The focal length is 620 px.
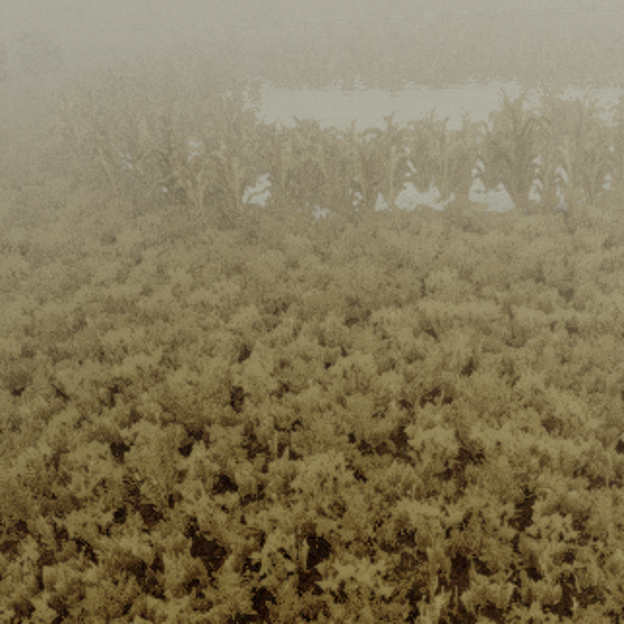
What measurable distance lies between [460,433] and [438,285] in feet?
11.0

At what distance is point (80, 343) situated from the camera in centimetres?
963

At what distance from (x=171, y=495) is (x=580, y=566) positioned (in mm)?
4306

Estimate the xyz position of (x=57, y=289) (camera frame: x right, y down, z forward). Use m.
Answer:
(-4.40, -0.37, 11.29)

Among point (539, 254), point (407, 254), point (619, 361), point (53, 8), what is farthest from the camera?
point (53, 8)

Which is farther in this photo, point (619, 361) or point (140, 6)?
point (140, 6)

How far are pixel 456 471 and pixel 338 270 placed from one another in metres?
4.89

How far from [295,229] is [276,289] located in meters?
2.50

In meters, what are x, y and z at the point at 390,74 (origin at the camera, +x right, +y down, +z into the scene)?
(3.15, -9.23, 24.27)

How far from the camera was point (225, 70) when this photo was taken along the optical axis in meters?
28.5

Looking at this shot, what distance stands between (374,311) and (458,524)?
435 cm

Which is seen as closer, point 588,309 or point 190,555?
point 190,555

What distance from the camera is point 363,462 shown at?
6383mm

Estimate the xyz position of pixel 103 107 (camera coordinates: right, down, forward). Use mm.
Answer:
(-7047, -6989, 22206)

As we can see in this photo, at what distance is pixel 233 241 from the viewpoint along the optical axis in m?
12.3

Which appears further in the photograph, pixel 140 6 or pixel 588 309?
pixel 140 6

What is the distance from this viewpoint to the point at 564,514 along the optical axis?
591 cm

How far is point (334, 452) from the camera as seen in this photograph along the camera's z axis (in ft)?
21.7

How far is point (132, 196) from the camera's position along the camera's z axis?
15.5 metres

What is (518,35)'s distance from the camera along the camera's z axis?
2477 centimetres

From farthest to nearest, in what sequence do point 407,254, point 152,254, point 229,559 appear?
1. point 152,254
2. point 407,254
3. point 229,559
